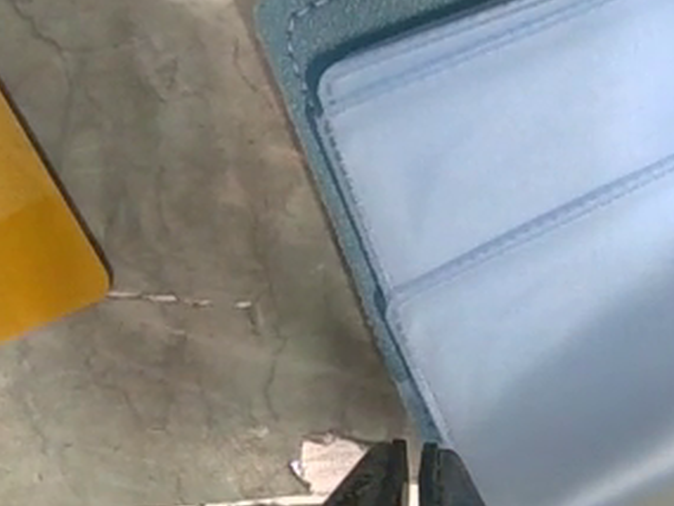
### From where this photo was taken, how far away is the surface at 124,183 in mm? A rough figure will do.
142

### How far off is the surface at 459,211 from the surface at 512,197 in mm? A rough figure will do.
7

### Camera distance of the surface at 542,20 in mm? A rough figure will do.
131

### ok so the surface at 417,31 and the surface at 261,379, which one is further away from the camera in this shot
surface at 261,379

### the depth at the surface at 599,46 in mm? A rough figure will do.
132

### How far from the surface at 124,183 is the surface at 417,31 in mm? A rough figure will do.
44

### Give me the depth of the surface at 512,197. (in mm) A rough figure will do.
136

